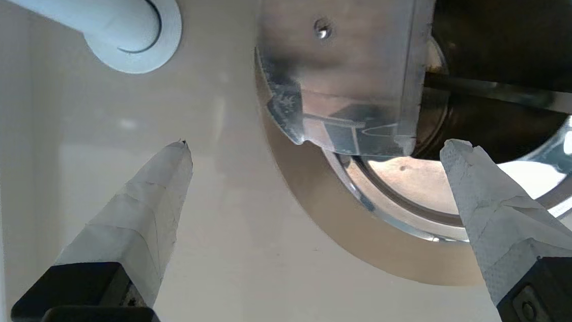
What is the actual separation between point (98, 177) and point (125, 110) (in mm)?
44

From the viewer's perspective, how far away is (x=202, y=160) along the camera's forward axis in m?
0.212

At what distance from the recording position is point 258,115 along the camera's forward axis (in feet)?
0.702

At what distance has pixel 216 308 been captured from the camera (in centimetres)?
22.1

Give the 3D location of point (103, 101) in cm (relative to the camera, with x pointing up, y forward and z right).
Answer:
(3.6, 20.3, -11.2)

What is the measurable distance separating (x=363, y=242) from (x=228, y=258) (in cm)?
9.2

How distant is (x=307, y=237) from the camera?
0.734 ft

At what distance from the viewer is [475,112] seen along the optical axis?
0.231 m

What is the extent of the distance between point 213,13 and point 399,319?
0.243 m

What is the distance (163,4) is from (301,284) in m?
0.198

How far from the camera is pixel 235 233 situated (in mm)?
218

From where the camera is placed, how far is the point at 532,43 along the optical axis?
0.740ft

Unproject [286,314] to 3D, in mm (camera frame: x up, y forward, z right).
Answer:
(-106, 227, 1)

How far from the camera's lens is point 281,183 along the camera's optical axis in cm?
21.9

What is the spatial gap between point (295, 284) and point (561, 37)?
0.808 feet

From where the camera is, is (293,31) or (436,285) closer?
(293,31)

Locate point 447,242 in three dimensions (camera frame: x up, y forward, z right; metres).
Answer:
(-0.058, 0.230, 0.114)

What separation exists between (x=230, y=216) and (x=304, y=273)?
6.4cm

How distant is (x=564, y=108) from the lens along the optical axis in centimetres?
22.6
